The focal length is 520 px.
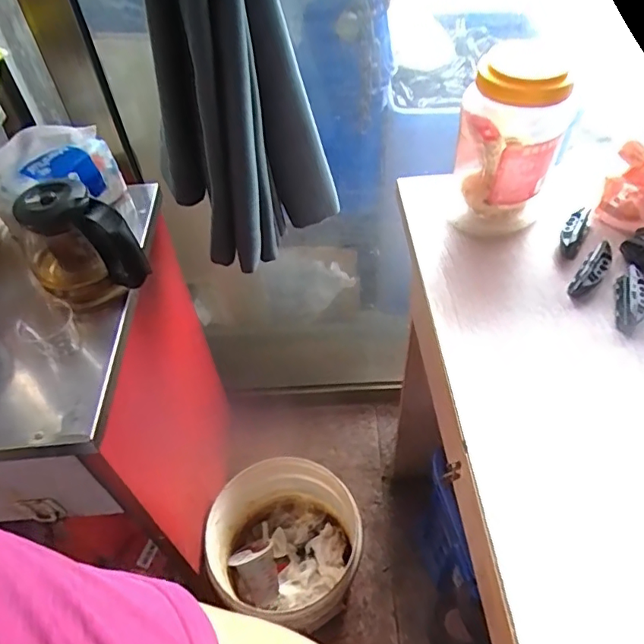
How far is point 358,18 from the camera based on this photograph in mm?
812

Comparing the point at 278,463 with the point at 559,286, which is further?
the point at 278,463

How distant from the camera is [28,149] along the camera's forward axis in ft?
2.295

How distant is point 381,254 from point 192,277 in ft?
1.502

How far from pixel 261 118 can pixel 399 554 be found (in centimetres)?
89.9

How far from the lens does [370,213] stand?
3.757 feet

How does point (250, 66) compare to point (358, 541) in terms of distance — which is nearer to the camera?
point (250, 66)

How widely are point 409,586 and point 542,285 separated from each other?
2.555 feet

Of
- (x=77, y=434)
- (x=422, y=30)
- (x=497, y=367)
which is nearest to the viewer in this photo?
(x=497, y=367)

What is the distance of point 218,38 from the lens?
48.4 centimetres

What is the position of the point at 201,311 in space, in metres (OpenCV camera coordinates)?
(-0.317, -0.027, 1.381)

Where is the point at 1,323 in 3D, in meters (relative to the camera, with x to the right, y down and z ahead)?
(-0.411, 0.002, 0.675)

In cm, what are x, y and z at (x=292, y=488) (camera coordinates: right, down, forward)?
(-5.9, 33.8, 106.2)

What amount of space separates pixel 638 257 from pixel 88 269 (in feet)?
1.922

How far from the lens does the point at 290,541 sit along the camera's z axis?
3.470ft

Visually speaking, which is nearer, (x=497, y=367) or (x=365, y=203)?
(x=497, y=367)

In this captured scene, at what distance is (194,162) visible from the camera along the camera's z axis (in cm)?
70.6

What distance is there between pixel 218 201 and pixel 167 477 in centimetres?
42.8

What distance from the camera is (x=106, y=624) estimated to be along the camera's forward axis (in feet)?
0.733

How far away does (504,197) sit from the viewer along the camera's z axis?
0.530m

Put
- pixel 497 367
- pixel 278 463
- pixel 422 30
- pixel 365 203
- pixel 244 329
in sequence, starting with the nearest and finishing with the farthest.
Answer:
pixel 497 367
pixel 278 463
pixel 365 203
pixel 422 30
pixel 244 329

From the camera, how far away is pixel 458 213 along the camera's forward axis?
607 millimetres

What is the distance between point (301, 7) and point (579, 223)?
0.502 meters
